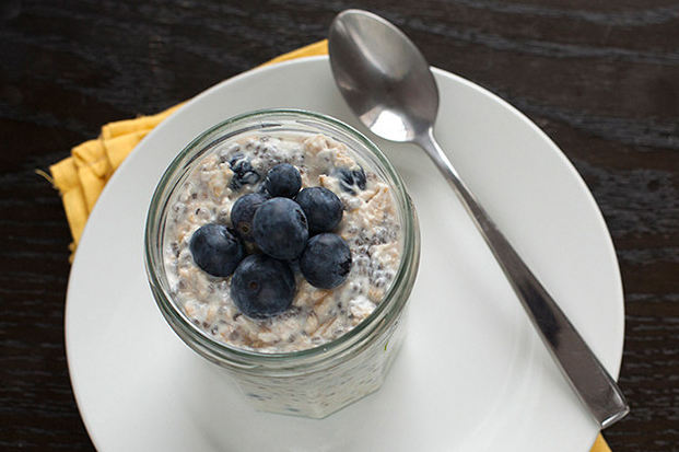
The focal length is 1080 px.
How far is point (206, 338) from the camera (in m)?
0.306
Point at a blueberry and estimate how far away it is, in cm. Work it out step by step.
Pixel: (262, 286)
Edge pixels: (231, 290), (294, 281)
Span in the image = sqrt((294 - 231)^2 + (290 - 281)^2) = 64 px
Physical span ≈ 1.8 cm
Distance = focal length * physical span / span in the image = 1080 * 1.8 / 64 = 30.4 cm
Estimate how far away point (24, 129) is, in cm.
45.8
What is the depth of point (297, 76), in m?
0.402
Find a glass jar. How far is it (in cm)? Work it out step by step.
Pixel: (317, 363)
Edge pixels: (236, 116), (337, 409)
Span in the image = sqrt((337 - 236)^2 + (409 - 116)^2) = 310 px
Physical span ≈ 9.4 cm
Distance = focal length * physical span / span in the image = 1080 * 9.4 / 310 = 32.7 cm
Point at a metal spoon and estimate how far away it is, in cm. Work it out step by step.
Pixel: (411, 118)
Edge pixels: (342, 13), (615, 420)
Span in the image = sqrt((615 - 342)^2 + (420 - 13)^2) = 490 px
Physical span ≈ 18.2 cm
Distance = focal length * physical span / span in the image = 1080 * 18.2 / 490 = 40.1 cm
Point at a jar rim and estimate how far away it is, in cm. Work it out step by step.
Pixel: (184, 167)
Edge pixels: (149, 211), (416, 270)
Span in the image = sqrt((416 - 149)^2 + (270 - 211)^2) = 273 px
Physical span ≈ 8.0 cm
Distance = focal length * physical span / span in the image = 1080 * 8.0 / 273 = 31.6 cm
